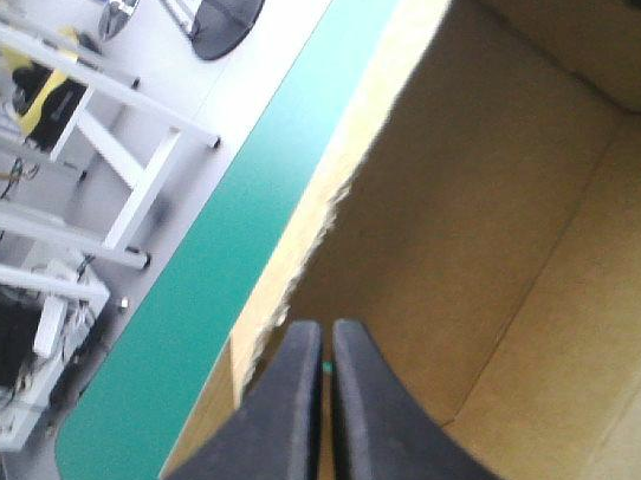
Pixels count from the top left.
distance camera to the surface at x=172, y=193 = 7.9ft.
the surface at x=43, y=247 camera depth = 8.9ft.
distance to the surface at x=75, y=99 minus distance to the surface at x=345, y=374 = 9.7ft.
larger camera distance the surface at x=313, y=45 or the surface at x=107, y=85 = The surface at x=107, y=85.
range to the surface at x=204, y=304 = 2.2ft.
the surface at x=43, y=247 → the surface at x=172, y=193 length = 2.5ft.
